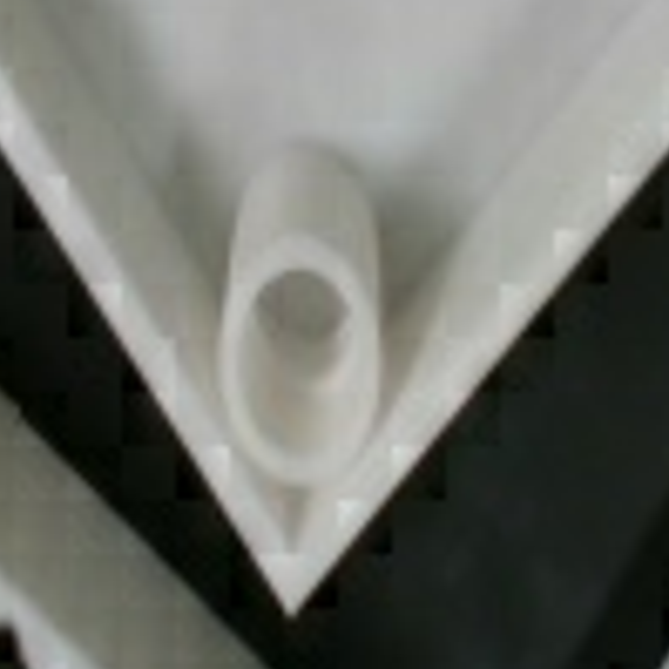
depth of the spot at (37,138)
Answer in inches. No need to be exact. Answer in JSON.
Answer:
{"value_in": 8}
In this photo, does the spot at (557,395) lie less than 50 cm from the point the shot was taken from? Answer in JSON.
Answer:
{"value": true}
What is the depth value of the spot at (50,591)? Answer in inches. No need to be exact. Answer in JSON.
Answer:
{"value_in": 9}
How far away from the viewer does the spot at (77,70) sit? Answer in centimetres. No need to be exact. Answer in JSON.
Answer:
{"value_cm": 22}
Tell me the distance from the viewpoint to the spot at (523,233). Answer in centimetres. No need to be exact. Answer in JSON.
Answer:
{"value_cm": 21}
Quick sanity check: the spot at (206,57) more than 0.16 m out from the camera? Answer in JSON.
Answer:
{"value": true}
